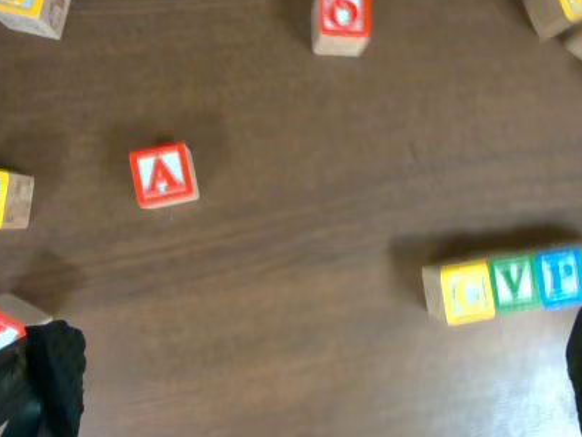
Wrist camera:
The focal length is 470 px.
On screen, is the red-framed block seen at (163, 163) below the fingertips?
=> no
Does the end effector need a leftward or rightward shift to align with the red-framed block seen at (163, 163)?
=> left
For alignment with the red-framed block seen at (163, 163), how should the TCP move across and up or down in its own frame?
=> 80 millimeters to the left; 30 millimeters down
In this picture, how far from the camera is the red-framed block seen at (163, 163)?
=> ~252 millimeters
